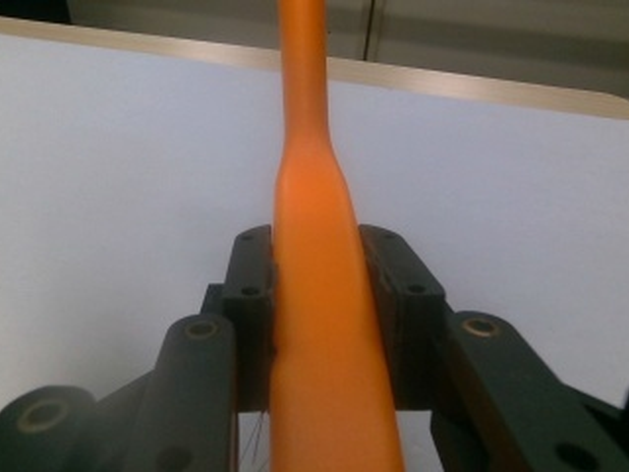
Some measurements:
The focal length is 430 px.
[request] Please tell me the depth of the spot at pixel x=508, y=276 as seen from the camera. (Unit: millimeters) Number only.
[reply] 197
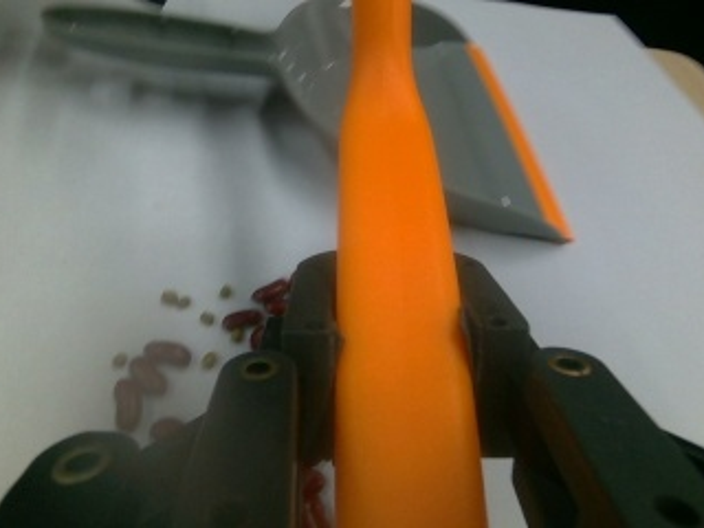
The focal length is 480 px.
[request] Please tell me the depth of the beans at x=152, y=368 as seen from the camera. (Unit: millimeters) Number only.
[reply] 161
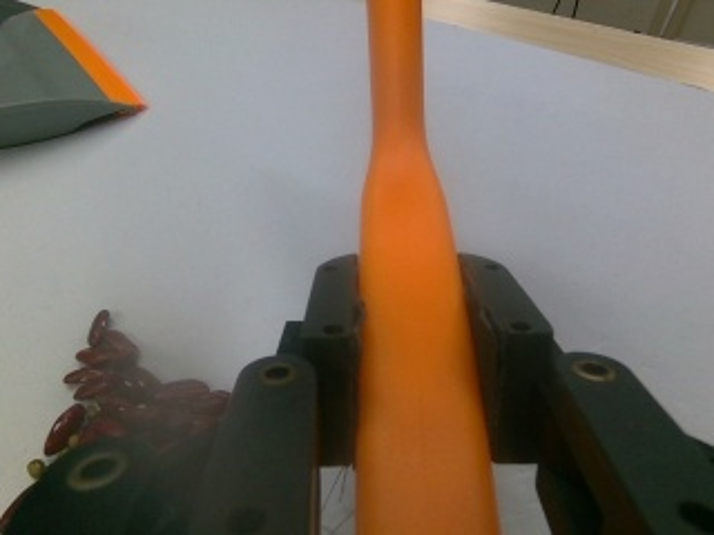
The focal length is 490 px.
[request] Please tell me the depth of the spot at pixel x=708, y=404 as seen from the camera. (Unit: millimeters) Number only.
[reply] 150
